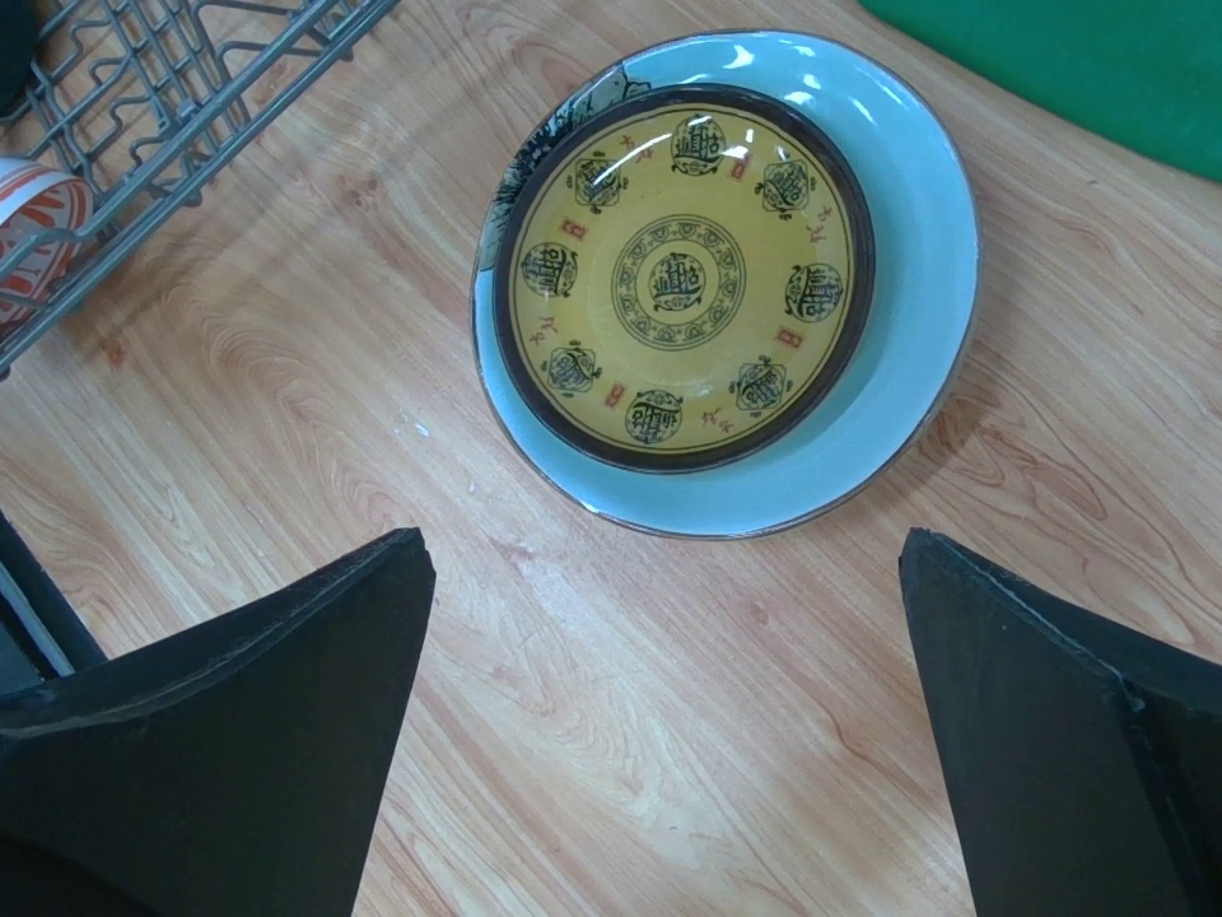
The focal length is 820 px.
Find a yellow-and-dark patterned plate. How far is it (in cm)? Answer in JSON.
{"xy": [685, 259], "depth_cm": 32.5}
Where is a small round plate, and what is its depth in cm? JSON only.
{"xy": [856, 409], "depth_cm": 29.4}
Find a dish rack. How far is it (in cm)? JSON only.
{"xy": [143, 112], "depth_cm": 44.8}
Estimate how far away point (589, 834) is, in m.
0.35
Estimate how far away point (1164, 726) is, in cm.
7.0
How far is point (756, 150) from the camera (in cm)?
31.6
